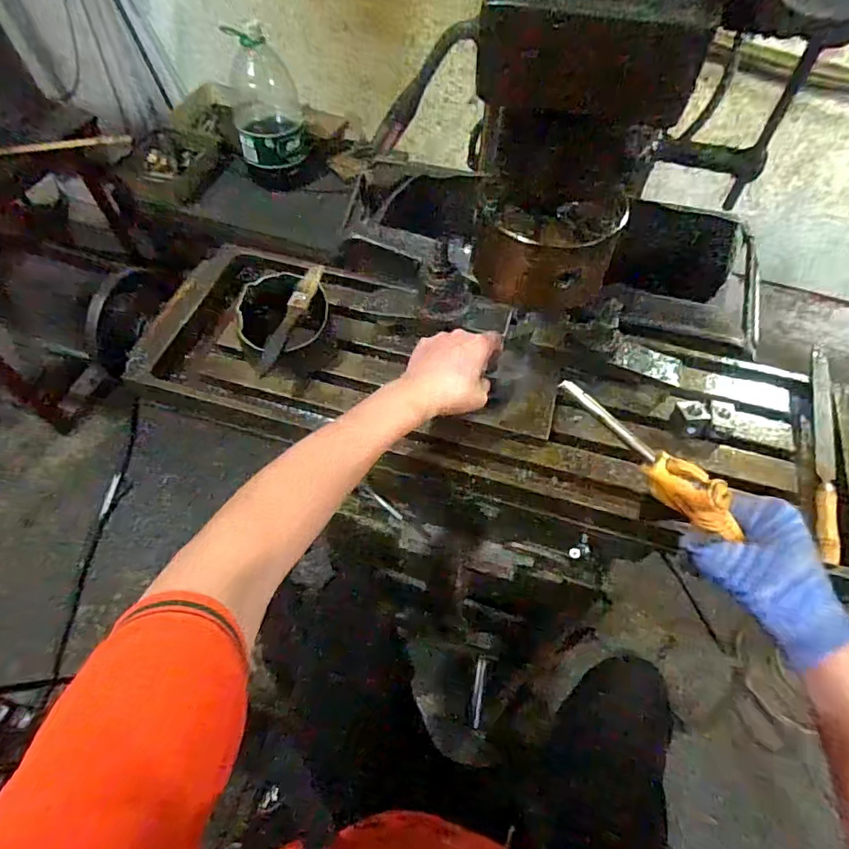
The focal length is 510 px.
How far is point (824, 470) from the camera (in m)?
0.525
